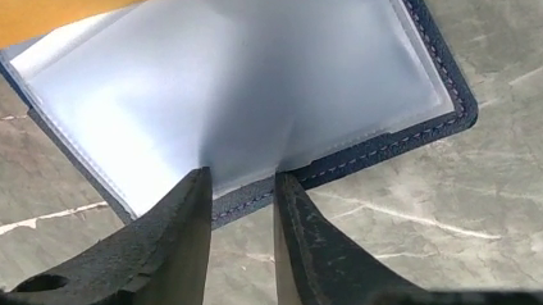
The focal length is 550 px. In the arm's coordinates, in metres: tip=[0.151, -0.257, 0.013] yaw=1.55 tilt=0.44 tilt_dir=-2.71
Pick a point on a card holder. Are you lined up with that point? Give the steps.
Card holder: at (279, 71)
Where the gripper would land: (244, 178)
Gap right in the image ≈ 0.009 m
Gap up in the image ≈ 0.034 m
Image right, in the arm's axes = (cos(yaw), sin(yaw)) = (cos(1.55), sin(1.55)) = (0.021, 1.000)
Image up, in the arm's axes = (-sin(yaw), cos(yaw)) = (-1.000, 0.021)
Move = gap right × image right + gap up × image up = 0.009 × (0.021, 1.000) + 0.034 × (-1.000, 0.021) = (-0.034, 0.010) m
New position = tip + move = (0.151, -0.257) + (-0.034, 0.010) = (0.117, -0.247) m
Length of the move = √((-0.034)² + 0.010²) = 0.035 m
Lined up (within 0.02 m)? 0.035 ≥ 0.02, so no
